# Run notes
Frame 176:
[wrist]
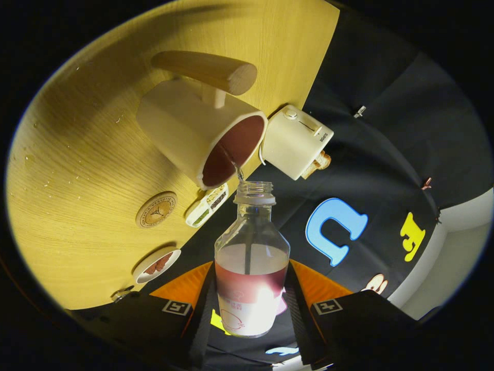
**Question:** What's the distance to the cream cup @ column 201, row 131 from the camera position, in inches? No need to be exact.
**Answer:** 3 inches

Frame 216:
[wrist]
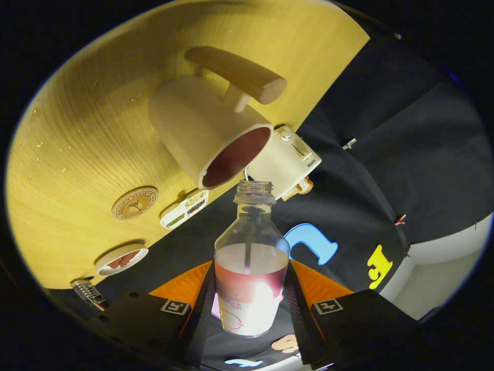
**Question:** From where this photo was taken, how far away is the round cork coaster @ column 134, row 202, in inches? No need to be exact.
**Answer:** 8 inches

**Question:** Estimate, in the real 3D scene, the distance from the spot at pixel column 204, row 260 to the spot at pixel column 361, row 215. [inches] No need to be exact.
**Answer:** 37 inches

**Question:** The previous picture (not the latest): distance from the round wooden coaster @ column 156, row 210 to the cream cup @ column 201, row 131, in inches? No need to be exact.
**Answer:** 8 inches

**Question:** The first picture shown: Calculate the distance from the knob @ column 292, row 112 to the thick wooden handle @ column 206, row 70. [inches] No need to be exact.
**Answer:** 15 inches

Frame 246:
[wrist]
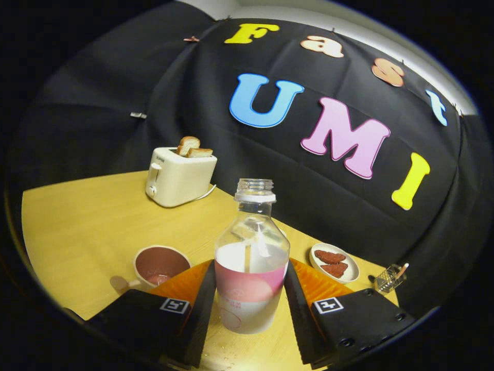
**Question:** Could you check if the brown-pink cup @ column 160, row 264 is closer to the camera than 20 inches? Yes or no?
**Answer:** yes

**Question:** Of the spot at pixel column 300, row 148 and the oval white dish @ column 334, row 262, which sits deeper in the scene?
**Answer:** the spot at pixel column 300, row 148

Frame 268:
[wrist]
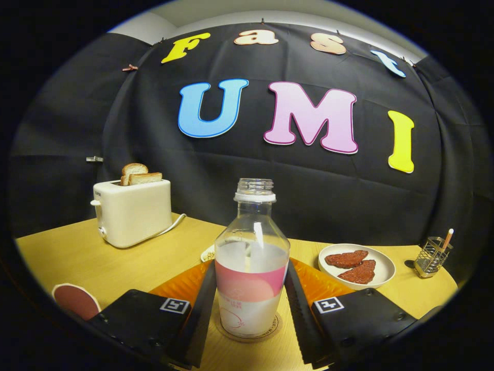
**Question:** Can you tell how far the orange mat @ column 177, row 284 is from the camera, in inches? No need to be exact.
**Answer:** 4 inches

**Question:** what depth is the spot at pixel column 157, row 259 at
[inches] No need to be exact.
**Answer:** 12 inches

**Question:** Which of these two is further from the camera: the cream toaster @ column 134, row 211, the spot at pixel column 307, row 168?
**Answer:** the spot at pixel column 307, row 168

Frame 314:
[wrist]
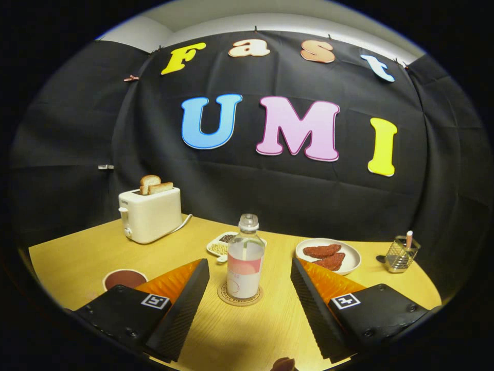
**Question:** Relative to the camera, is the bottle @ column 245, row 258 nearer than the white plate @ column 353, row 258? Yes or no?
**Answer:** yes

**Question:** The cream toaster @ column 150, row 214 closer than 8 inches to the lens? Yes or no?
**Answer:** no

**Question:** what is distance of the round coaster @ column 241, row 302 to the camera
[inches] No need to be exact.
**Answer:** 8 inches

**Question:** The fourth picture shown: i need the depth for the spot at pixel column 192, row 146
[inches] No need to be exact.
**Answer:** 25 inches

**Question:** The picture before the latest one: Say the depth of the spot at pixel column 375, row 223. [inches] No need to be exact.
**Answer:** 19 inches

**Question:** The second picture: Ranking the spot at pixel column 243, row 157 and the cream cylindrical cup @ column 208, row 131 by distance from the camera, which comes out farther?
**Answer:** the spot at pixel column 243, row 157

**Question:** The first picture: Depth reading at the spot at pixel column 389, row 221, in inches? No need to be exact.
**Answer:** 27 inches

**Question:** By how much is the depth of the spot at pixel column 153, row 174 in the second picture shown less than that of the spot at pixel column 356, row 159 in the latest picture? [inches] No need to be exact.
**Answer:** 15 inches

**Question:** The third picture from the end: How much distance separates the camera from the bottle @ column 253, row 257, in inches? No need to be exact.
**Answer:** 4 inches

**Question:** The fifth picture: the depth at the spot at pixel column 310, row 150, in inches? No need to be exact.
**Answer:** 25 inches

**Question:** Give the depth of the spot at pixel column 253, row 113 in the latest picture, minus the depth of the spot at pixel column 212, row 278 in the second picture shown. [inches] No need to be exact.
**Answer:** 22 inches

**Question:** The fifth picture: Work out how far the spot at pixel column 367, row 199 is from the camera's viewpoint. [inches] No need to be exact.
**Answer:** 23 inches

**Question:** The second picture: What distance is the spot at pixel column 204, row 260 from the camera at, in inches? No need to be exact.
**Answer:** 24 inches

